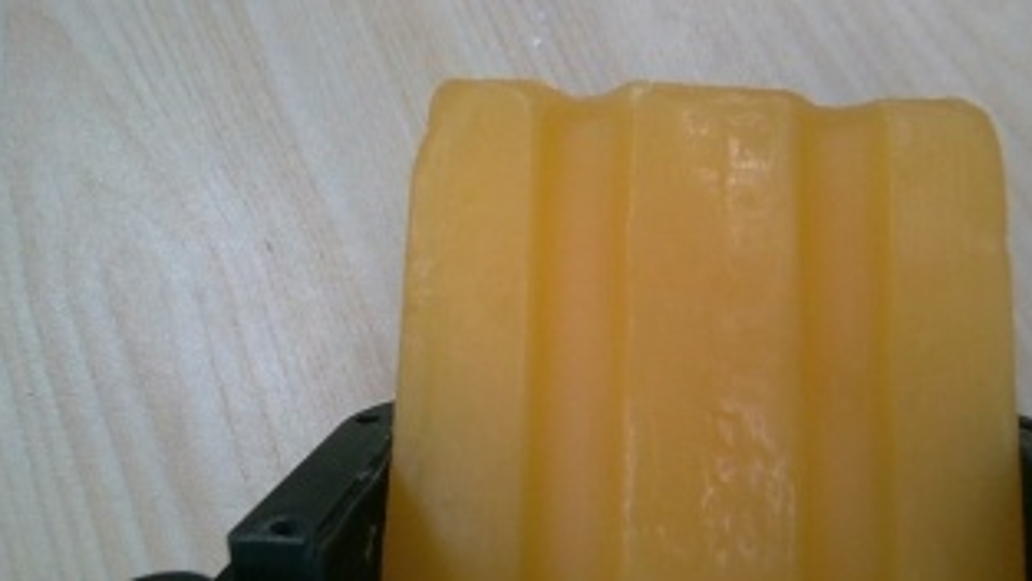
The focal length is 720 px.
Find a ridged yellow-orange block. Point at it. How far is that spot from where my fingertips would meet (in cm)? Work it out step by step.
Where the fingertips would meet: at (672, 427), depth ≈ 11.2 cm
Ridged yellow-orange block: at (707, 559), depth ≈ 7.7 cm
Ahead = object depth - fingertip depth = 7.7 - 11.2 = -3.5 cm
Right of the fingertips ≈ 0.1 cm
Down from the fingertips ≈ 1.2 cm
Distance = √(ahead² + right² + down²) = √((-3.5)² + 0.1² + 1.2²) = 3.7 cm
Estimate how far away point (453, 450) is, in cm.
7.9
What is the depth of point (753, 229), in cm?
8.0
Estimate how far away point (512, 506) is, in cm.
7.8
